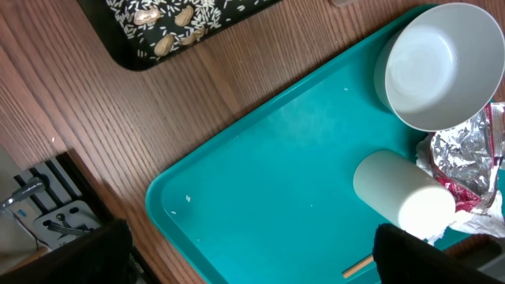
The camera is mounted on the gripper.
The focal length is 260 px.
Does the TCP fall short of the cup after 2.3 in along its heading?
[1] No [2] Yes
2

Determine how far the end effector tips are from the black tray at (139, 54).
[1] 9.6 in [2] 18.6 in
1

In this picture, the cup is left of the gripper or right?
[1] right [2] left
1

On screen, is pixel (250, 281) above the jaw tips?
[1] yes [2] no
2

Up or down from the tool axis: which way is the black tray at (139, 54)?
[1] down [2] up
2

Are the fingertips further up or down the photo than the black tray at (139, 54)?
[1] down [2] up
1

